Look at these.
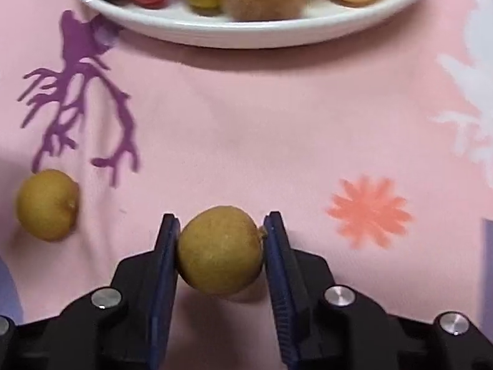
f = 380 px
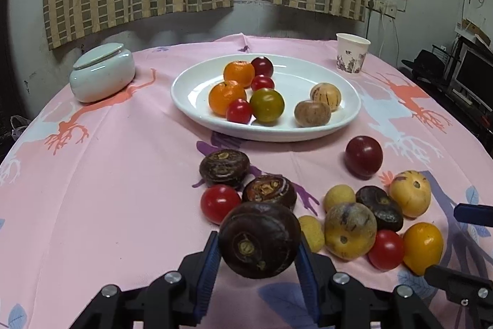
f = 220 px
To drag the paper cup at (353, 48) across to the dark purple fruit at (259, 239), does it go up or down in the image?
down
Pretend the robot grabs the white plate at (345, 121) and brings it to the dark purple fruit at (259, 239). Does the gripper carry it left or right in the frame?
left
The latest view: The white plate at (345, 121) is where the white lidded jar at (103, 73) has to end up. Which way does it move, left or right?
right
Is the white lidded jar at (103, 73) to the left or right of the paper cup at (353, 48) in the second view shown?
left
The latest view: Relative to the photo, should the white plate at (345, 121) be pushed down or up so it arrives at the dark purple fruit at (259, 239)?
down
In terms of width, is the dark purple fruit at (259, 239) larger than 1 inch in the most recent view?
yes
